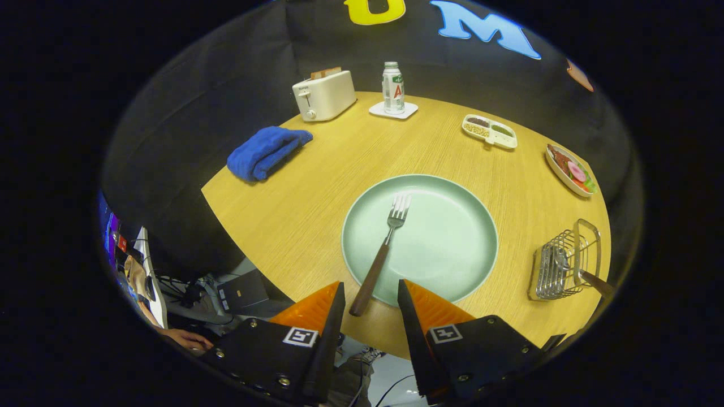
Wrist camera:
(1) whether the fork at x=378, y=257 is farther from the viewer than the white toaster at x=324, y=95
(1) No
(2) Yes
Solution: 1
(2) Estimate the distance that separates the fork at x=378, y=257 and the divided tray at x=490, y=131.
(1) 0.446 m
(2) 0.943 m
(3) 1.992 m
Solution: 1
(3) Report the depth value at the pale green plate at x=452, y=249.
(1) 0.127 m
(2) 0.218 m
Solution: 2
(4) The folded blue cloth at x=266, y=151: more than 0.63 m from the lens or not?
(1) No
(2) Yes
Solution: 1
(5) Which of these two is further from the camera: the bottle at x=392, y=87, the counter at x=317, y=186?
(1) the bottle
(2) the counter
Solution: 1
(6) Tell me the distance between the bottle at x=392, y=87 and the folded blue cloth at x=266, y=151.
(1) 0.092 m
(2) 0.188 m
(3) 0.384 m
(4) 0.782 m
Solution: 3
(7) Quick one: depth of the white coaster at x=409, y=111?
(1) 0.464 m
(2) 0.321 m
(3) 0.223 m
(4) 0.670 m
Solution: 1
